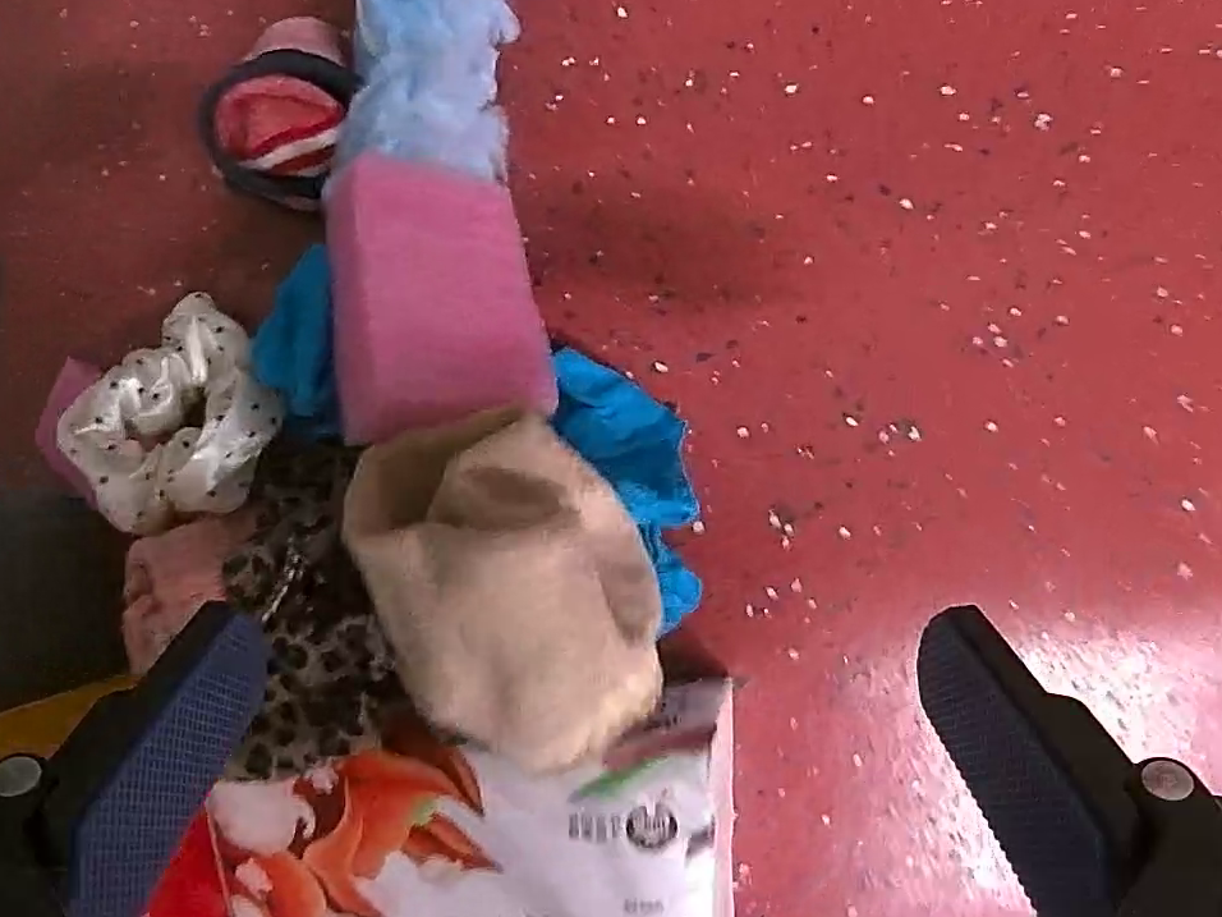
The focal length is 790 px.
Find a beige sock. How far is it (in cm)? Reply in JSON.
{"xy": [517, 596], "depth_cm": 14.0}
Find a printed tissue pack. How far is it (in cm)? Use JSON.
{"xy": [502, 877], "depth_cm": 17.2}
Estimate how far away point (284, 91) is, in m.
0.22
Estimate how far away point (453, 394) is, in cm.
16.7
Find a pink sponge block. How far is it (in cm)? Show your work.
Pixel: (433, 302)
Endpoints: (333, 303), (529, 276)
Size in the image = sqrt((529 - 333)^2 + (303 - 276)^2) = 198 px
True size: about 4.7 cm
Distance = focal length * true size / size in the image = 790 * 4.7 / 198 = 18.8 cm
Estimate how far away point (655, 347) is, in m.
0.24
